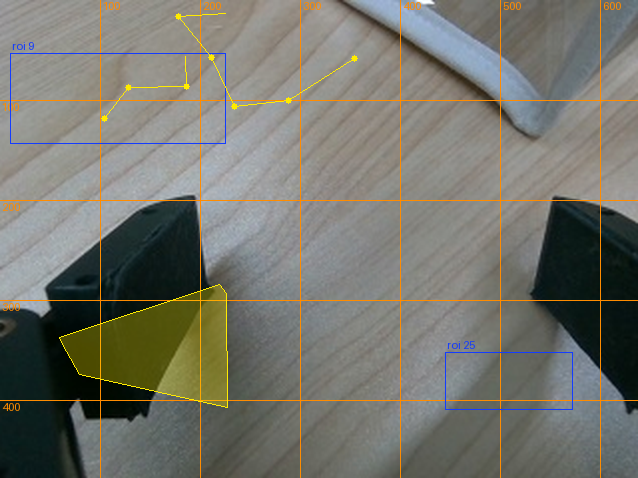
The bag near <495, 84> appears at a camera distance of 11.8 cm.
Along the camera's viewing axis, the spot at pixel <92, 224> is 11.0 cm out.
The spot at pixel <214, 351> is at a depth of 9.7 cm.
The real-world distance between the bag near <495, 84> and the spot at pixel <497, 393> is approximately 8.2 cm.
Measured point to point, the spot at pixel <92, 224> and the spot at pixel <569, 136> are 12.9 cm apart.
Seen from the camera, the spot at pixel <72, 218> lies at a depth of 11.1 cm.
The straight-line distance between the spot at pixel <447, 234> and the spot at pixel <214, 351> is 6.2 cm.
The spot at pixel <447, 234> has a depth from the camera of 10.6 cm.
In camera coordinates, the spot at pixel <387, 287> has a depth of 10.1 cm.
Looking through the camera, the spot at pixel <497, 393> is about 9.1 cm away.
